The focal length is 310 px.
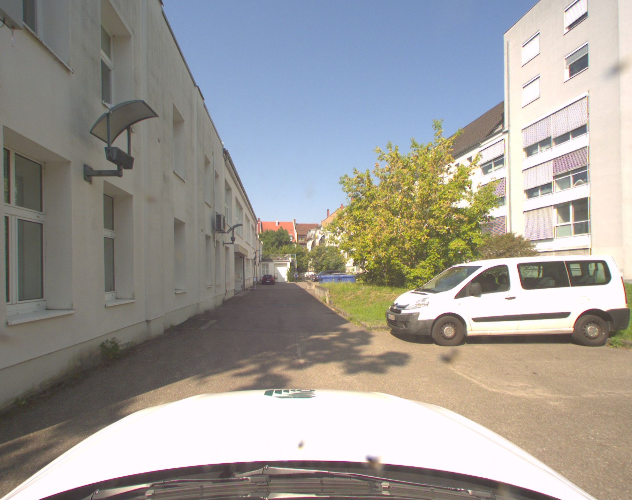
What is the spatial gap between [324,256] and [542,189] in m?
42.9

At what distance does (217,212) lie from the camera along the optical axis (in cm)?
1547

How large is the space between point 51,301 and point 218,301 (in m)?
11.3

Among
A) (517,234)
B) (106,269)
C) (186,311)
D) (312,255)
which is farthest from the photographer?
(312,255)

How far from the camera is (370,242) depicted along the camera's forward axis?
580 inches

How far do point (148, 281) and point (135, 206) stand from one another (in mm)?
1736

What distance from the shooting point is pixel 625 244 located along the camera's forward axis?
19102 mm

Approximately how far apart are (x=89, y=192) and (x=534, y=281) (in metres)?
9.44

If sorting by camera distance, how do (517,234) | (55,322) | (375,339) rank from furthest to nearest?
(517,234) → (375,339) → (55,322)

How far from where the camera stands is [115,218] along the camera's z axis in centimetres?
638

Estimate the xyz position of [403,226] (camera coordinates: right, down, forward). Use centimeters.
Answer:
(415, -108, 1571)

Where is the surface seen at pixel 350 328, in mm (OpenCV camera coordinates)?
(923, 2251, 8895)

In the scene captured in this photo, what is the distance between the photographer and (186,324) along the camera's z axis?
9.03 m

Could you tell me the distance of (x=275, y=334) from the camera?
7.95 m

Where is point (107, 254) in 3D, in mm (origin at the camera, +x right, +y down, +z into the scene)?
(-3989, 92, 5508)

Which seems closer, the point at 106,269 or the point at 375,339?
the point at 106,269

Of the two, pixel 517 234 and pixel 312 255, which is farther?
pixel 312 255

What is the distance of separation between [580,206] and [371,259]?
16674 mm

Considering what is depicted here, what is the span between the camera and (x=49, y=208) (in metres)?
4.41

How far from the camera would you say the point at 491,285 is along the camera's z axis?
8005 mm

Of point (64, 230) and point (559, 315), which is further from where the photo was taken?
point (559, 315)

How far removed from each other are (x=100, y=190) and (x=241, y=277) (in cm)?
2337

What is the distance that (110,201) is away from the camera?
6.02 m
